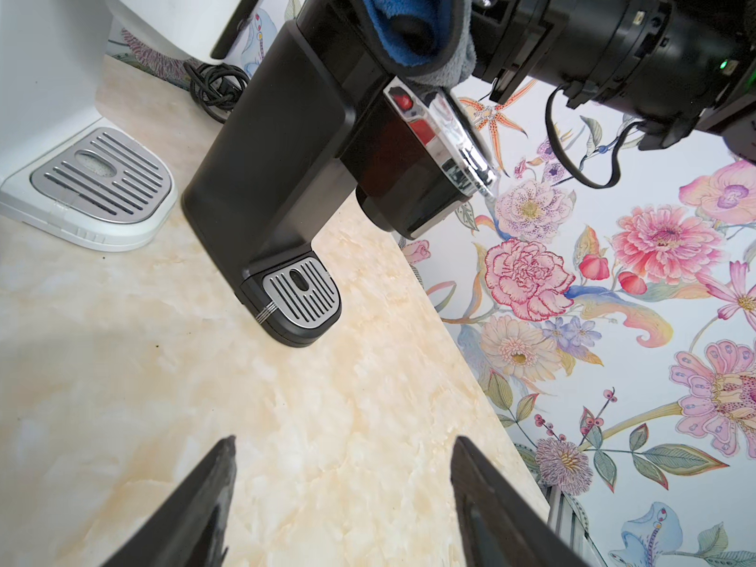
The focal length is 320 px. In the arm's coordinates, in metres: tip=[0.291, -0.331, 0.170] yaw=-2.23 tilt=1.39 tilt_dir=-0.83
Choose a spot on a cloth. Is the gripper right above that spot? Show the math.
Cloth: at (461, 55)
Spot straight below the gripper: (153, 552)
Gap right in the image ≈ 0.010 m
Gap up in the image ≈ 0.199 m
Image right, in the arm's axes = (cos(yaw), sin(yaw)) = (cos(-2.23), sin(-2.23)) = (-0.612, -0.790)
Image up, in the arm's axes = (-sin(yaw), cos(yaw)) = (0.790, -0.612)
Move = gap right × image right + gap up × image up = 0.010 × (-0.612, -0.790) + 0.199 × (0.790, -0.612) = (0.151, -0.130) m
New position = tip + move = (0.291, -0.331) + (0.151, -0.130) = (0.442, -0.461) m
Distance to move = √(0.151² + (-0.130)²) = 0.199 m
Lined up (within 0.02 m)? 0.199 ≥ 0.02, so no
